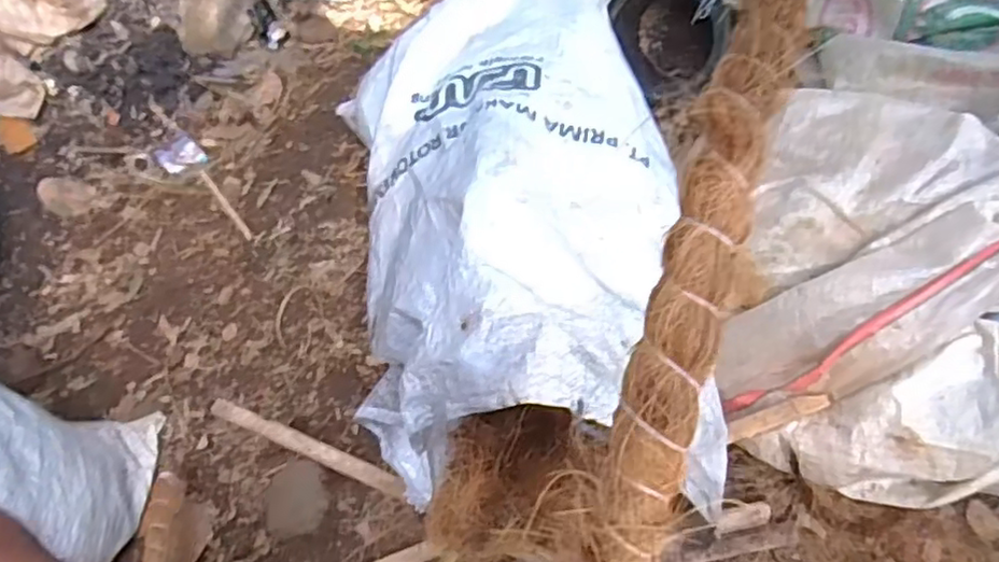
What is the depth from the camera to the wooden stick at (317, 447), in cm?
85.4
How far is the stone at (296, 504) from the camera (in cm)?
82.3
